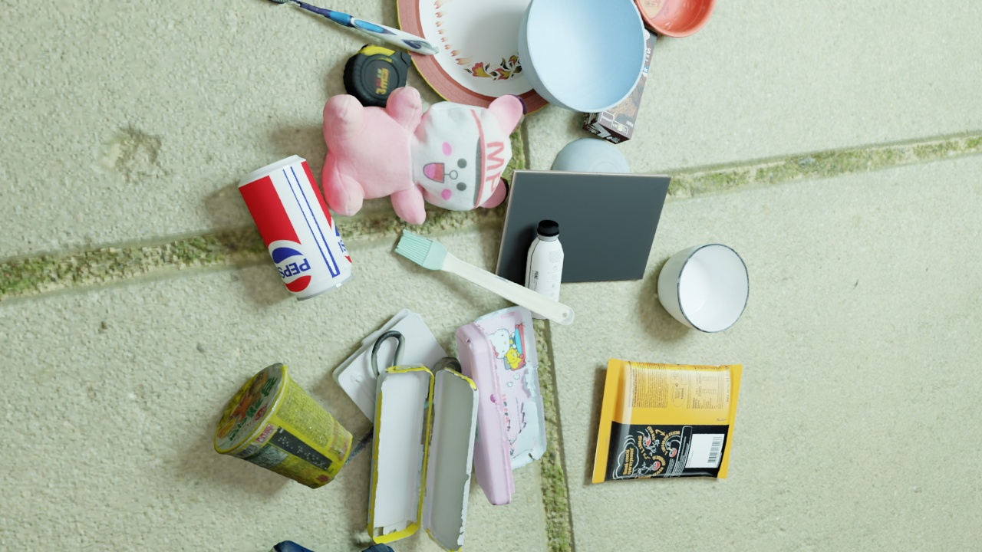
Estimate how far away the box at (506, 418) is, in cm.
79.3
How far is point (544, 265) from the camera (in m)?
0.791
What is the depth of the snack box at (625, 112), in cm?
85.5
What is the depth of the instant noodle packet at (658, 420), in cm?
92.9
